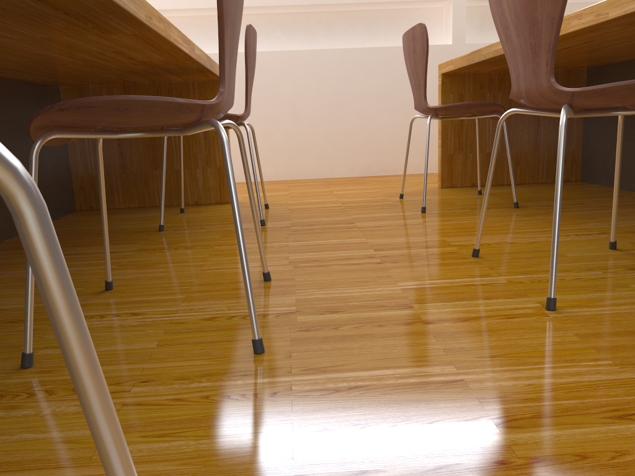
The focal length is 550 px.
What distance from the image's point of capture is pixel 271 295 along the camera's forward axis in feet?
3.81

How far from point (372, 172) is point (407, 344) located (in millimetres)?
2739

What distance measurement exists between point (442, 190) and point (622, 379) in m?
2.02

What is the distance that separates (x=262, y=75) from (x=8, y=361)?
2.78 metres

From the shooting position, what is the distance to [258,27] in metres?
3.53

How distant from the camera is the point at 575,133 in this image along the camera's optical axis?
2.76m

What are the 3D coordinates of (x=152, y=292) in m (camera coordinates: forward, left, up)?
(1.22, 0.37, -0.12)

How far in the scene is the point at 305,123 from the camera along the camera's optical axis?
136 inches

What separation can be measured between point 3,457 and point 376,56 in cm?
318

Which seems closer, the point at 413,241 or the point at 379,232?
the point at 413,241

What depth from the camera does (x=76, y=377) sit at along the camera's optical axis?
0.22m

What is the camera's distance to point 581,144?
2.78 meters

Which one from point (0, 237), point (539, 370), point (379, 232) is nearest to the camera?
point (539, 370)

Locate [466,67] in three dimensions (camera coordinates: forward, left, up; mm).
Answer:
(2355, -639, 732)

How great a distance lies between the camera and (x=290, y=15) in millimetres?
3529

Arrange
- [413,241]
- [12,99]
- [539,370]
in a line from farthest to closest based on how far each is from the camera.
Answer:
[12,99]
[413,241]
[539,370]

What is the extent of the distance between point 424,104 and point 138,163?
1.31 metres

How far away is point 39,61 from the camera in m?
1.57

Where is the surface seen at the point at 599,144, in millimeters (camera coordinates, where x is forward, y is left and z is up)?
(2623, -1347, 445)

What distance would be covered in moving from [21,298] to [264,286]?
21.2 inches

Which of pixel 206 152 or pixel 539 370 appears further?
pixel 206 152

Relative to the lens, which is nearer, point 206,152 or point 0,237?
point 0,237

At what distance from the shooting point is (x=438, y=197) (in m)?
2.47
